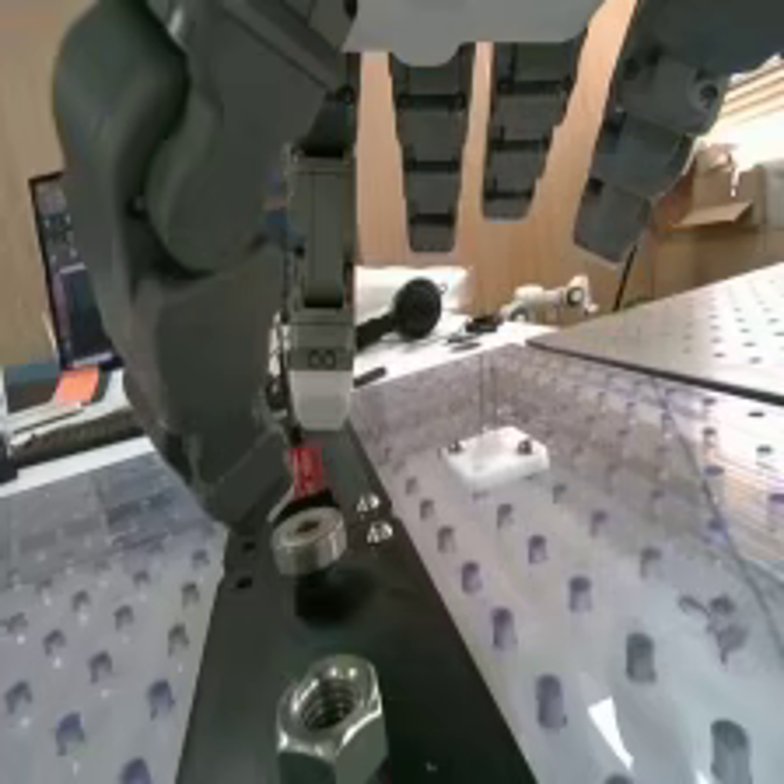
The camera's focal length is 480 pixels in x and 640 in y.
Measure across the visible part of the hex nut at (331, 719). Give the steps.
True span ~ 1.9 cm
Opposite edges: (278, 719), (383, 719)
Span in pixels = 383 - 278 = 105 px
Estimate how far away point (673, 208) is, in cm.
292.8
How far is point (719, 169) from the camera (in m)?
2.699
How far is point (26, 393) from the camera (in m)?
2.102
